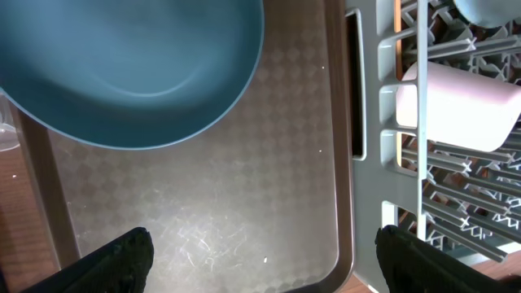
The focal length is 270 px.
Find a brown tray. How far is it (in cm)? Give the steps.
Pixel: (236, 194)
Edges: (26, 152), (349, 144)
Size in the image = √((349 - 26)² + (152 - 144)²) = 323 px
Real size ≈ 30.5 cm
Distance = focal length × real size / size in the image = 270 × 30.5 / 323 = 25.5 cm
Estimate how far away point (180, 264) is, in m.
0.277
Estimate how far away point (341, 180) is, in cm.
30.3
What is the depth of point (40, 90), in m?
0.201
